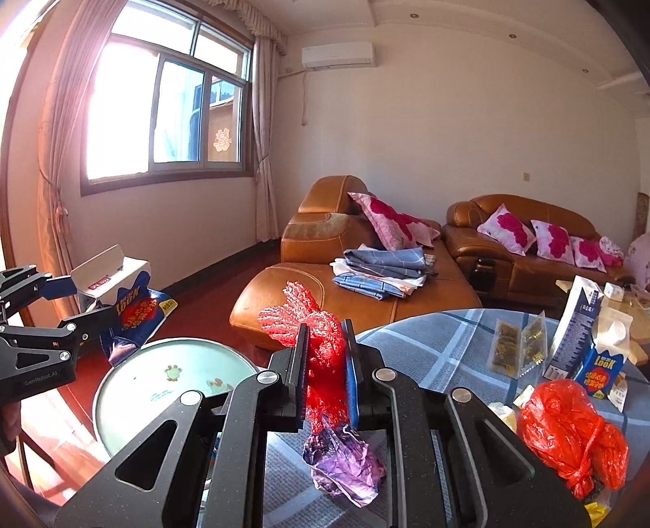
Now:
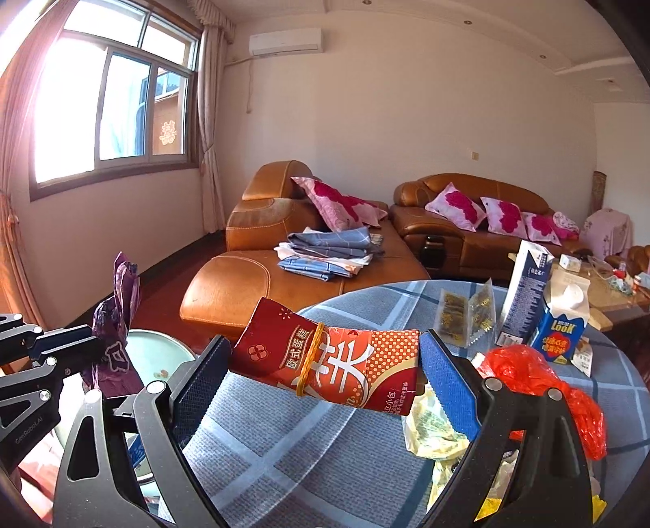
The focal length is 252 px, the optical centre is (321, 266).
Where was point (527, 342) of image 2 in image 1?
[572, 376]
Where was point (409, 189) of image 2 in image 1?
[462, 209]
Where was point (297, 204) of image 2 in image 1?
[352, 220]
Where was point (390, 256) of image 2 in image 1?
[442, 278]
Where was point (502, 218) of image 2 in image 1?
[551, 242]
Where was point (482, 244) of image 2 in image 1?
[530, 269]
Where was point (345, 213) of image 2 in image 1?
[400, 231]
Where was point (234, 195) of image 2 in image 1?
[288, 206]
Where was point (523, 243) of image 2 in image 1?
[576, 277]
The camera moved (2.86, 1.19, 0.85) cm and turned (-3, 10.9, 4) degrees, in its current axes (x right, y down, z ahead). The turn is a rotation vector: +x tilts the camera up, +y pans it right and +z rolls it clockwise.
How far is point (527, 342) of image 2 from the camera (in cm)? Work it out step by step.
Same point in image 1: (572, 376)
Lens distortion: too large to triangulate
Depth ≈ 22.7 cm
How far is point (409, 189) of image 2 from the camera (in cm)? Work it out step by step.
Same point in image 1: (462, 209)
Lens distortion: too large to triangulate
Depth ≈ 221.2 cm
